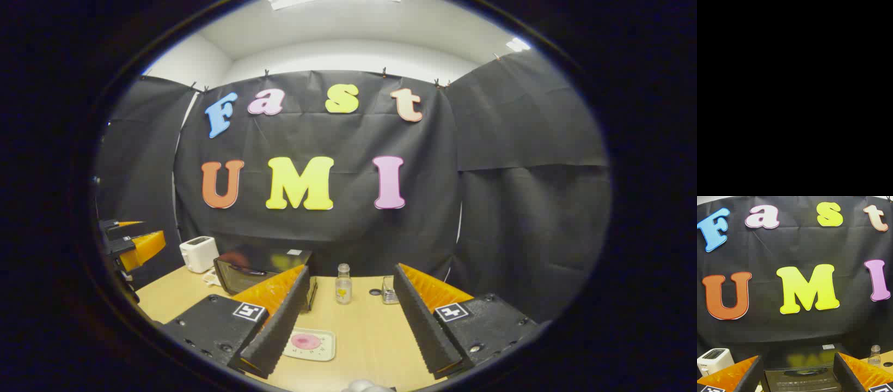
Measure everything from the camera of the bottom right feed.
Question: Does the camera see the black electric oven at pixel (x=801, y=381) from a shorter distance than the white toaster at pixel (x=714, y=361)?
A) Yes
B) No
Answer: A

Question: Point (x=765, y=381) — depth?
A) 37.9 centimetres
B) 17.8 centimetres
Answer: A

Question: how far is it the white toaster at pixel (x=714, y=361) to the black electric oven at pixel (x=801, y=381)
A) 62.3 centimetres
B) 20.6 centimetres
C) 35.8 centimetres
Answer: C

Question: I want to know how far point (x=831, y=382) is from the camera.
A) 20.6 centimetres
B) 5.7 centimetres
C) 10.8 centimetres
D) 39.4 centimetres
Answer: D

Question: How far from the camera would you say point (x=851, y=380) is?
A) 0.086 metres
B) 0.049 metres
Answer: A

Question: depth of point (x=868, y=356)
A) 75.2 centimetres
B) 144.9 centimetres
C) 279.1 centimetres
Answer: A

